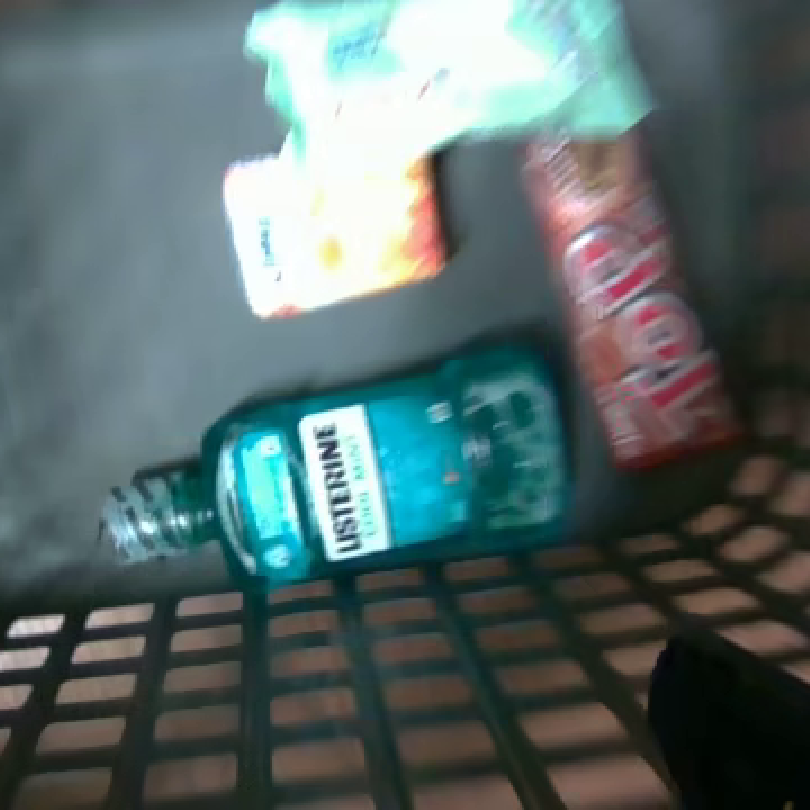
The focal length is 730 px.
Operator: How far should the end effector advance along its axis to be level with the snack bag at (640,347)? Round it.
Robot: 8 inches
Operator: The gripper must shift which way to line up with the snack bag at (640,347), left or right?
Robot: right
